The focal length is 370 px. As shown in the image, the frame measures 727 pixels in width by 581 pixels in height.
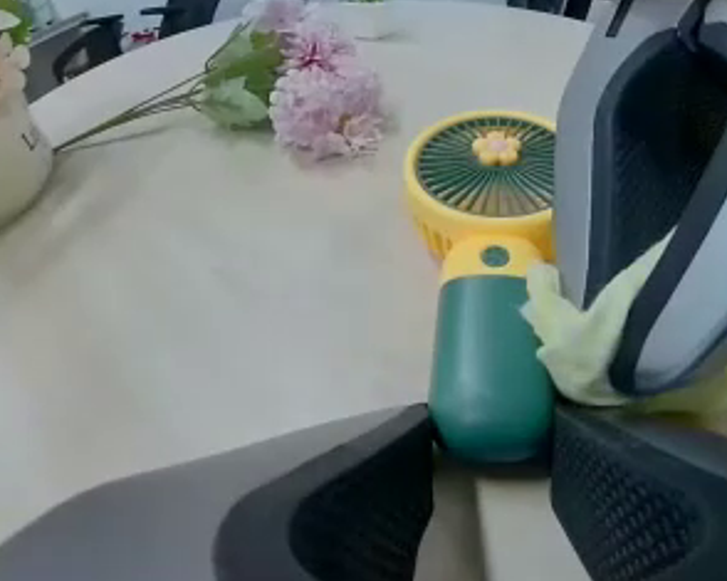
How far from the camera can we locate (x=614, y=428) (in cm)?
5.8

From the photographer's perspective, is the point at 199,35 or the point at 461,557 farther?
the point at 199,35

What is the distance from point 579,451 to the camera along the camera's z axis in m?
0.063

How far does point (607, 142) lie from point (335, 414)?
12.6 cm

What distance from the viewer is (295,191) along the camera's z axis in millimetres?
214

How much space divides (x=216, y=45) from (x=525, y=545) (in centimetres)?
64.9

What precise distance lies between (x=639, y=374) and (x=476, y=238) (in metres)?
0.063

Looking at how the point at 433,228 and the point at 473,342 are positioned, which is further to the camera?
the point at 433,228

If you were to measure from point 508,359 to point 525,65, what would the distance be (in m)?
0.363

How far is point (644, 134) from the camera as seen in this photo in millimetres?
88

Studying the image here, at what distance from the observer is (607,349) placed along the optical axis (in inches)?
3.52

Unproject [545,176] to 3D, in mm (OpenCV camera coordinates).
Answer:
(61, -39, 114)

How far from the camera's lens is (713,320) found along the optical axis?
0.066 meters

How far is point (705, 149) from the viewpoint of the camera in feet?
0.273

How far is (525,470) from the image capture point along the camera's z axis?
0.338ft

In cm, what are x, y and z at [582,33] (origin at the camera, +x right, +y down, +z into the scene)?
(30.8, -38.8, 41.3)

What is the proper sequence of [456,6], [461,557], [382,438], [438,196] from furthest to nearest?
[456,6] → [438,196] → [461,557] → [382,438]

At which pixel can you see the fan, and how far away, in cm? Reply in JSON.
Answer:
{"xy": [488, 179], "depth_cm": 11.9}
